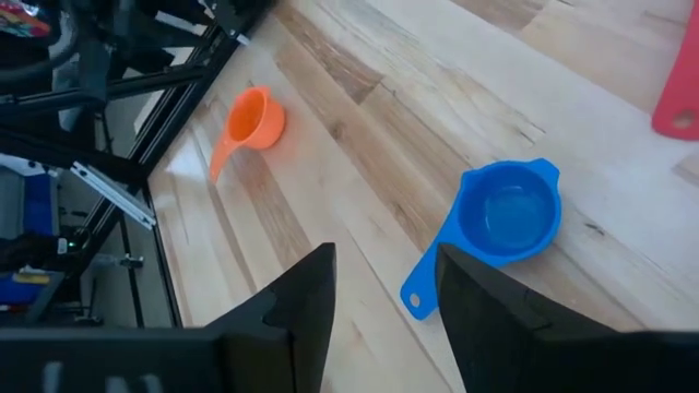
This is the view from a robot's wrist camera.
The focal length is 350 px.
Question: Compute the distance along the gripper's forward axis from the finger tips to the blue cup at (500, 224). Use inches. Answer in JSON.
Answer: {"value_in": 5.5}

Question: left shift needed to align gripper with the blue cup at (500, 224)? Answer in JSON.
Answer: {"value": false}

